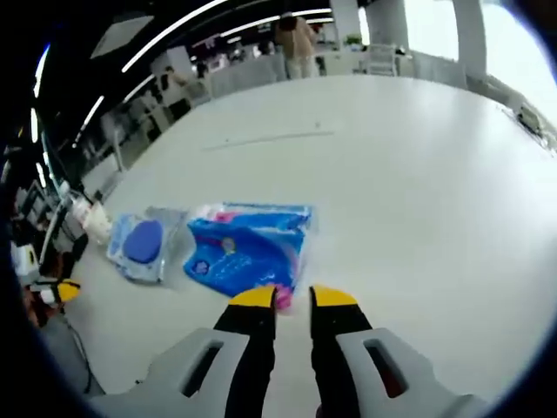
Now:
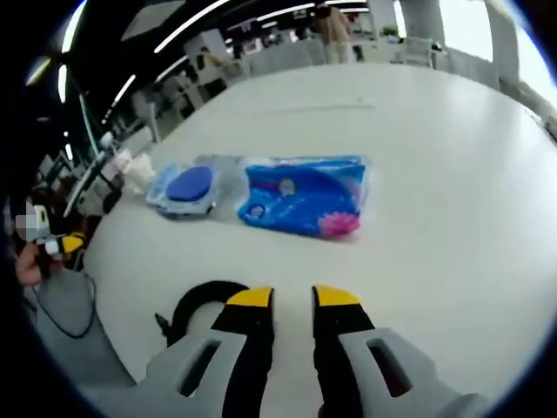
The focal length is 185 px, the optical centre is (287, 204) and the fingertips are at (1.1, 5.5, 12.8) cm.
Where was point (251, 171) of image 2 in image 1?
[194, 227]
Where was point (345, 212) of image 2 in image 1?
[281, 283]
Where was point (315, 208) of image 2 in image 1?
[254, 272]
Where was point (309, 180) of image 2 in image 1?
[248, 241]
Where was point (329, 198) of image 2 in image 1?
[267, 263]
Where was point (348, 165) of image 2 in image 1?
[288, 231]
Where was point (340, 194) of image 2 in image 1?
[279, 260]
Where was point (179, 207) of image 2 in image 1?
[135, 269]
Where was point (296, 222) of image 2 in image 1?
[236, 286]
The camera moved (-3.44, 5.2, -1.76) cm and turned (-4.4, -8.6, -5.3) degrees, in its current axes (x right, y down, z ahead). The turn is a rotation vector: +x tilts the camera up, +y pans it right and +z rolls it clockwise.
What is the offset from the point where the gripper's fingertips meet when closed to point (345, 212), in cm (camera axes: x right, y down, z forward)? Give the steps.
Same point in image 1: (281, 283)
Lens distortion: too large to triangulate
Estimated depth ≈ 16.2 cm
Right of the camera ≈ 5.3 cm
Down from the camera ≈ 0.7 cm
Offset = (right, down, depth) − fingertips = (5.3, 0.7, 16.2) − (1.1, 5.5, 12.8) = (4.2, -4.8, 3.4) cm
Between the fingers? no
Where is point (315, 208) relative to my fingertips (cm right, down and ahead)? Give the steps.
Same point in image 1: (254, 272)
Lens distortion: too large to triangulate
Estimated depth ≈ 17.8 cm
Right of the camera = (x − centre x) × depth / focal length = (315 − 287) × 17.8 / 185 = 2.7 cm
Down from the camera = (y − centre y) × depth / focal length = (208 − 204) × 17.8 / 185 = 0.4 cm
Offset = (right, down, depth) − fingertips = (2.7, 0.4, 17.8) − (1.1, 5.5, 12.8) = (1.6, -5.1, 5.0) cm
Between the fingers? no
